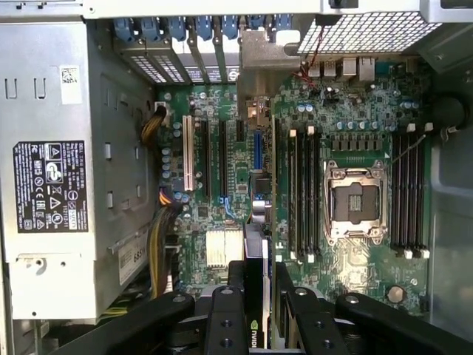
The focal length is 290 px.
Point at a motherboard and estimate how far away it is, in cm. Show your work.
Pixel: (329, 142)
Edges: (163, 191), (429, 189)
Apparent size = √((429 − 163)² + (191 − 189)²) = 266 px
True size ≈ 31.3 cm
Depth = focal length × true size ÷ apparent size = 290 × 31.3 ÷ 266 = 34.1 cm
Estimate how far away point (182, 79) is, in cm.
32.1
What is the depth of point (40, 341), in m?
0.238
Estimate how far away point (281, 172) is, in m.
0.347
